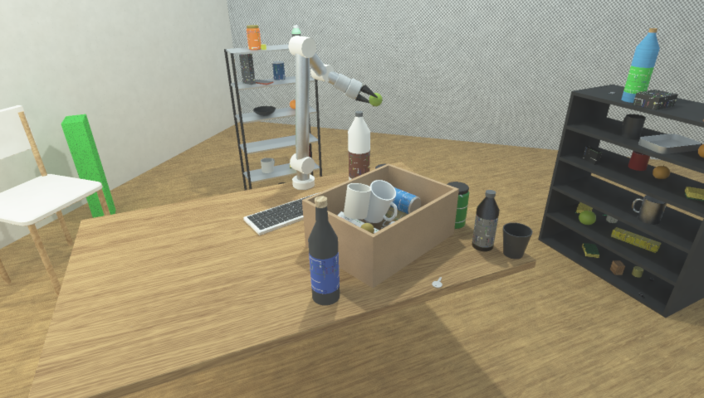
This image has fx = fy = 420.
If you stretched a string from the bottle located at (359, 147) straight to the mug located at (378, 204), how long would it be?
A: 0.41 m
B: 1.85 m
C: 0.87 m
A
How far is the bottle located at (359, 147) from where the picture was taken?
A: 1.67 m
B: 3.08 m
A
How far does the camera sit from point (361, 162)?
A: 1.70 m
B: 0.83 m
A
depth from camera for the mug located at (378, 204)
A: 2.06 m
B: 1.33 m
B
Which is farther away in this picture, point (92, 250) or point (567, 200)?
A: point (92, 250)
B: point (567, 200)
B
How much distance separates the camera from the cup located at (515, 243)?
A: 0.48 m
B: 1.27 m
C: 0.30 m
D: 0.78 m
B
